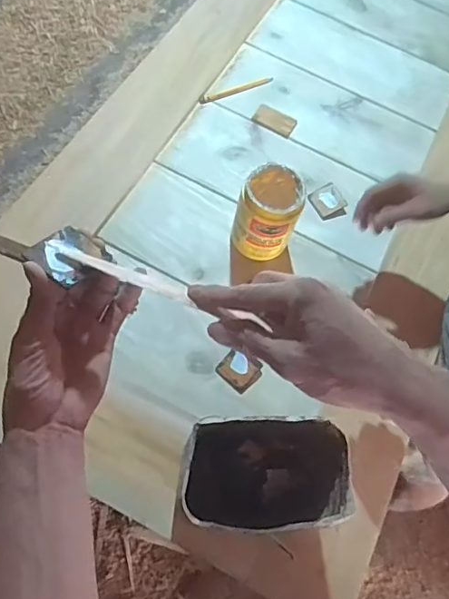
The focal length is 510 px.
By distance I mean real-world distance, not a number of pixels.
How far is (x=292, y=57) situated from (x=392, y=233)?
43.8cm

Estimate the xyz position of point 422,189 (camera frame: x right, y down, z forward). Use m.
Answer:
(0.264, -0.147, 0.665)

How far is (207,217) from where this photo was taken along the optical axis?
841 mm

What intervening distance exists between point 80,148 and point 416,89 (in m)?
0.666

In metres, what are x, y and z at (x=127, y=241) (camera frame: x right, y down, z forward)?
(-0.154, -0.092, 0.816)

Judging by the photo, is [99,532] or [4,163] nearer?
[4,163]

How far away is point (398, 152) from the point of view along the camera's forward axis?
0.948 m

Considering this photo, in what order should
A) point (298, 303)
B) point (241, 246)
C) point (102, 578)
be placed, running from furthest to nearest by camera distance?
point (102, 578), point (241, 246), point (298, 303)

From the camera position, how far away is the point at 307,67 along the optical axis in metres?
1.012

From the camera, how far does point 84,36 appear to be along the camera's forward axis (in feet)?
3.344

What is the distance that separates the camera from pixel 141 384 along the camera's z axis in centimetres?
72.5

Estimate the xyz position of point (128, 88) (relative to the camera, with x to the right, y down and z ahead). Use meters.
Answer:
(-0.176, -0.388, 0.931)

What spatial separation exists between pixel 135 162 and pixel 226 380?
408 mm

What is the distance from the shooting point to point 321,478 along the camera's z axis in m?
0.641

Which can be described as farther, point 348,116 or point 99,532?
point 99,532

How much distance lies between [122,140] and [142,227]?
17.4 cm

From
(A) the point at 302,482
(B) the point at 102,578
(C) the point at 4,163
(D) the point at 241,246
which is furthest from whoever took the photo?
(B) the point at 102,578

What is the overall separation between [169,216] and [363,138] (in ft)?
1.349

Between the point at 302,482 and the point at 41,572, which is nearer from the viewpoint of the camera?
the point at 41,572

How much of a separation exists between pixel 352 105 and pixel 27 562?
91.5 cm

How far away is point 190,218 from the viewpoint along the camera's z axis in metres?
0.844

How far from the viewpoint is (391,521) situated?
1.358 m

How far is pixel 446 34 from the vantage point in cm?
110.9
